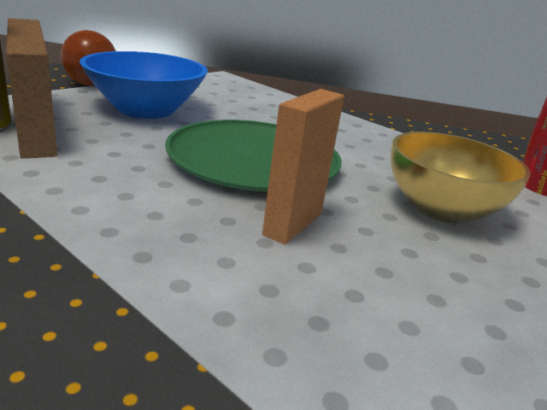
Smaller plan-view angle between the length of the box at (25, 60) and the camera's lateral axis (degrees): 65
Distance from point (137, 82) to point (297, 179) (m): 0.207
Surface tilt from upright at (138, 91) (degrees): 33
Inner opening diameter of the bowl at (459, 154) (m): 0.086
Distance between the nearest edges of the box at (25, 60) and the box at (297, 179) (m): 0.172
